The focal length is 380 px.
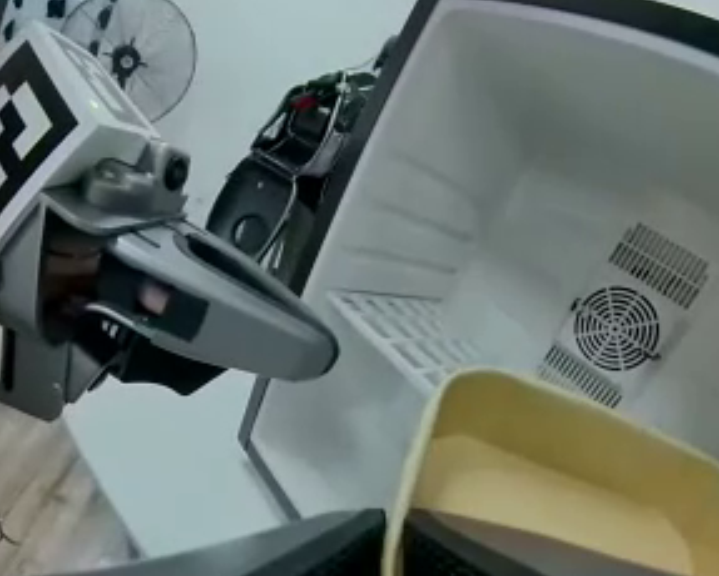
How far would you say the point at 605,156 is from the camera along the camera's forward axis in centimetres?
30.9

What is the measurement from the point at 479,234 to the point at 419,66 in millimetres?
206

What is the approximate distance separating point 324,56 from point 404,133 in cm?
223.9

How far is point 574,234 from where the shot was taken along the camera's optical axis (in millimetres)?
348

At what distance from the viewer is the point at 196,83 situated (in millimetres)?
2117

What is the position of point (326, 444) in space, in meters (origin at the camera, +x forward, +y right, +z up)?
(0.373, -0.036, -0.162)

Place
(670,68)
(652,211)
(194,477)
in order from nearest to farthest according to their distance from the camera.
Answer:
(670,68) < (652,211) < (194,477)

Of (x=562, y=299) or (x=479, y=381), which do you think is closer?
(x=479, y=381)

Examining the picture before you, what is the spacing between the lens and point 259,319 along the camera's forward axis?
0.511ft

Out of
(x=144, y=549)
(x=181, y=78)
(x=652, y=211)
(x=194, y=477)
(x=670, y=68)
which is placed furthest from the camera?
(x=181, y=78)

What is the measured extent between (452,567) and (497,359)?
0.35 meters

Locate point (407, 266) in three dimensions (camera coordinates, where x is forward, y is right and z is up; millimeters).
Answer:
(358, 45, 21)

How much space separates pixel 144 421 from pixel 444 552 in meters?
0.39

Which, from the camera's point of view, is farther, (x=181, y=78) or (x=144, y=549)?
(x=181, y=78)

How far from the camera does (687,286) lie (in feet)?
0.88

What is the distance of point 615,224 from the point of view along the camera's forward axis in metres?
0.32

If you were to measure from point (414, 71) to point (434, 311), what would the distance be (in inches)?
9.64

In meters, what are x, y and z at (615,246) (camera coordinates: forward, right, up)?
(0.319, 0.246, 0.045)

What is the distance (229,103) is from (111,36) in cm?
76.7

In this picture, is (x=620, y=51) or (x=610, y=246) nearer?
(x=620, y=51)

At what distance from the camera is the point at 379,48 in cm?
209.0

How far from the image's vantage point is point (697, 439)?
0.24 meters

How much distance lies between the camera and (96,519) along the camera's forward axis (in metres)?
0.78
